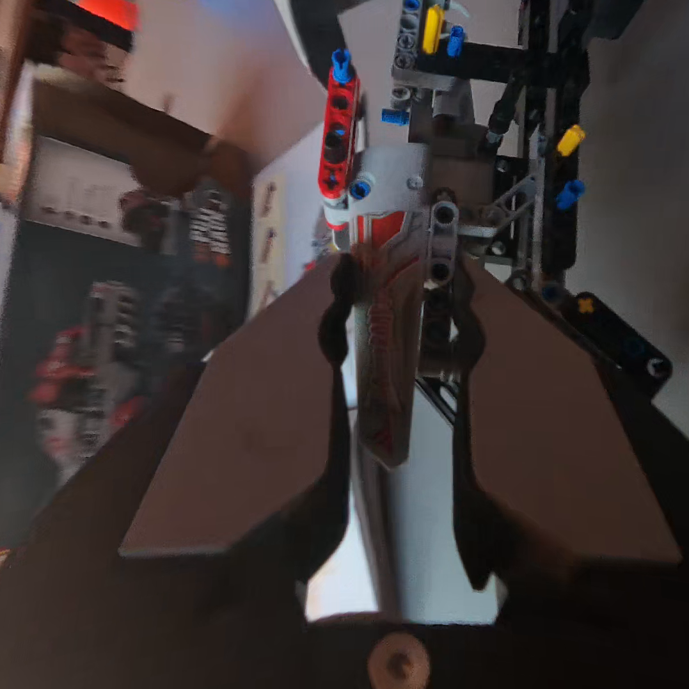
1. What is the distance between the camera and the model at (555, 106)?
About 14 cm from the camera.
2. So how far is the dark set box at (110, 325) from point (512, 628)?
My estimate is 30 cm.
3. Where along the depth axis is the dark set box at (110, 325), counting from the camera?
Maybe 31 cm.
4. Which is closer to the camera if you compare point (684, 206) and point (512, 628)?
Point (512, 628) is closer.
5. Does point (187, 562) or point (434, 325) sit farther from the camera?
Point (434, 325) is further.
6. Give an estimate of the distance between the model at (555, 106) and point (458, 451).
About 11 cm, straight-line.
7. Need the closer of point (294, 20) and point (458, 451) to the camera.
That would be point (458, 451).
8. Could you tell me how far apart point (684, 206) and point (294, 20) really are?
approx 14 cm
